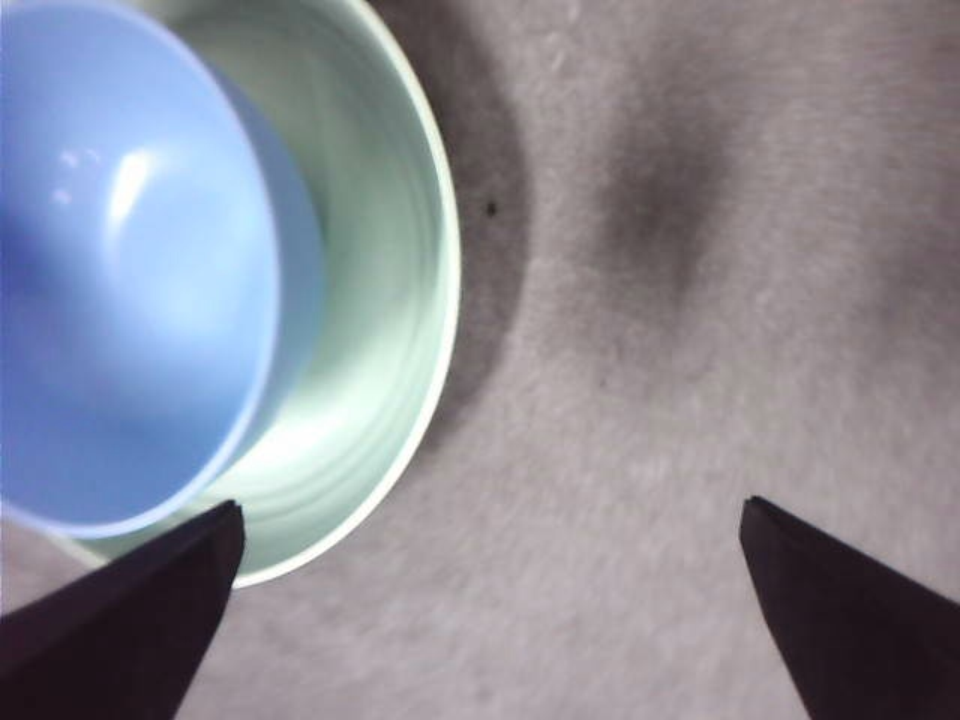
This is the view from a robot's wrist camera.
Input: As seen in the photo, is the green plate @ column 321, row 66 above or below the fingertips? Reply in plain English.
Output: The green plate @ column 321, row 66 appears above the fingertips in the photo.
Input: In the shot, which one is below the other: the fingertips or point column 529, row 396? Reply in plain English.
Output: The fingertips appear below point column 529, row 396 in the shot.
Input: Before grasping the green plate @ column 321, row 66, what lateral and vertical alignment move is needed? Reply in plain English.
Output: It needs 0.05 meters left and 0.08 meters up.
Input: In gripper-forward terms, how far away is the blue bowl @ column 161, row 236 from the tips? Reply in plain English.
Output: Around 0.12 meters to go.
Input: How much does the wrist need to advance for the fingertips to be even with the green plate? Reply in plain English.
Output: Roughly 0.12 meters.
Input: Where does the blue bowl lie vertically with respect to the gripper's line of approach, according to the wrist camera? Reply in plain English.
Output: Just 0.03 meters up.
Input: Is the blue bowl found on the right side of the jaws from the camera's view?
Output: No
